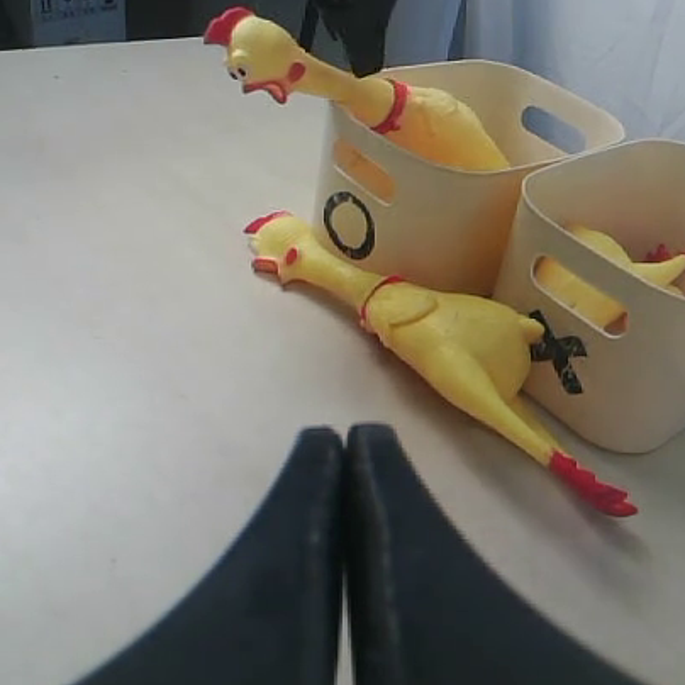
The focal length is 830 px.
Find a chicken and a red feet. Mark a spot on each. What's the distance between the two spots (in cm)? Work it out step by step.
Chicken: pixel (467, 345), depth ≈ 54.5 cm
Red feet: pixel (606, 497), depth ≈ 49.3 cm
Difference across the image ≈ 11.2 cm
Depth difference = 54.5 - 49.3 = 5.2 cm
Straight-line distance = sqrt(difference across the image^2 + depth difference^2) = sqrt(11.2^2 + 5.2^2) = 12.3 cm
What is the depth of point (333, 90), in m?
0.59
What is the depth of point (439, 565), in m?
0.08
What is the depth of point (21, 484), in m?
0.48
